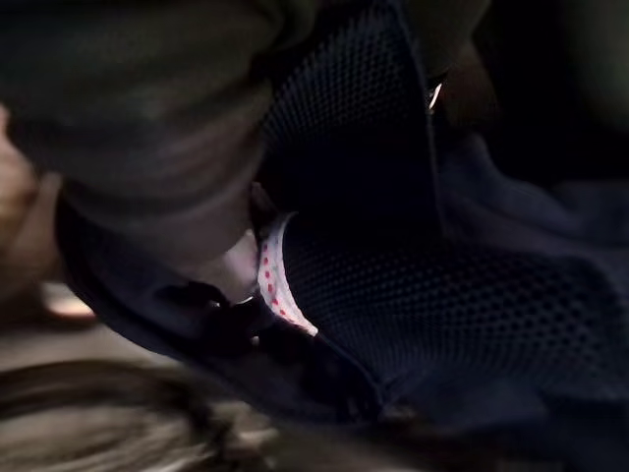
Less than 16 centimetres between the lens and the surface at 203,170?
yes

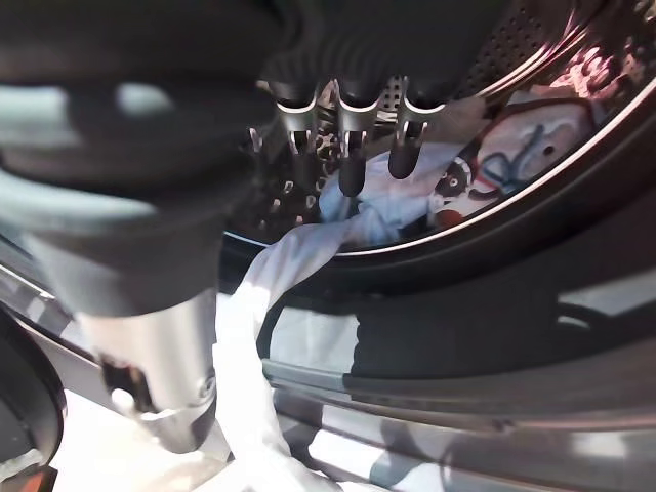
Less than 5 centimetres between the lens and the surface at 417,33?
no

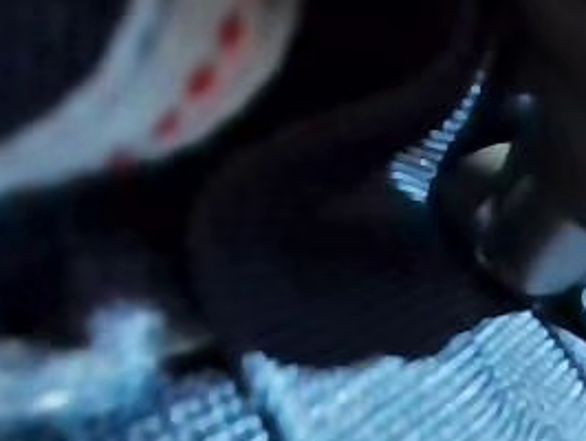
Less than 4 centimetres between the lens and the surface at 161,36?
no

